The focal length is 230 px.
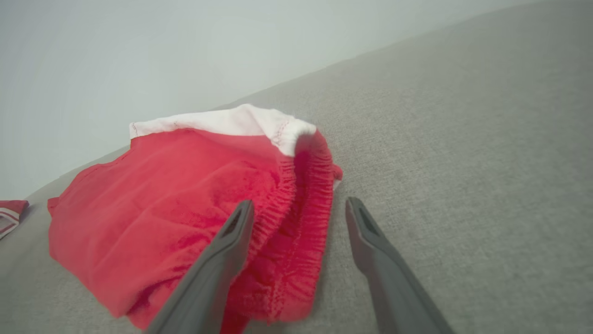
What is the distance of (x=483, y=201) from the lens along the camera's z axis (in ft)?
0.36

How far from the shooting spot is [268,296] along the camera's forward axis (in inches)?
4.10

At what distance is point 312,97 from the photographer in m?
0.25

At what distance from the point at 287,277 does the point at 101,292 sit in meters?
0.10

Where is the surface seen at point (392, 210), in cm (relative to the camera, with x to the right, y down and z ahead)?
(5.1, 1.4, 12.1)

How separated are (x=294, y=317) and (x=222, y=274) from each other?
5.0 centimetres

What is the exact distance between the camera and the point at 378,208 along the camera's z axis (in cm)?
12.5

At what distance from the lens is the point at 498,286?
0.09 m

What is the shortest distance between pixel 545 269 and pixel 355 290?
75 millimetres

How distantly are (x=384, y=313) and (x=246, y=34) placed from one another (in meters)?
0.51

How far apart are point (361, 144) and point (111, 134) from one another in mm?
697

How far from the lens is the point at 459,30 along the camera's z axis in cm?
25.9

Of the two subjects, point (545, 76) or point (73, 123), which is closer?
point (545, 76)

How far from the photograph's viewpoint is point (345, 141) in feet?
0.56

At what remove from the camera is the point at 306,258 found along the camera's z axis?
115 mm

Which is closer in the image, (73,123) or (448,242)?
(448,242)

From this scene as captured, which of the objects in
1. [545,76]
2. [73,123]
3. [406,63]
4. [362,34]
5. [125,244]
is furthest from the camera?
[73,123]

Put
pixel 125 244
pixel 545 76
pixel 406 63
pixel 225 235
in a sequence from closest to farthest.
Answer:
pixel 225 235 < pixel 125 244 < pixel 545 76 < pixel 406 63

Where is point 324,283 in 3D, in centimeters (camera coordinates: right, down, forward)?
(1.3, 4.7, 10.9)

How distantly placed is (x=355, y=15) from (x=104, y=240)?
19.08 inches

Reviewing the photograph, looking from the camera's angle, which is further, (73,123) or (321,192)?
(73,123)

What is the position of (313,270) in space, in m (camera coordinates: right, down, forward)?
(0.008, 0.042, 0.111)

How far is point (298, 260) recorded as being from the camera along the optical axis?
0.12 meters
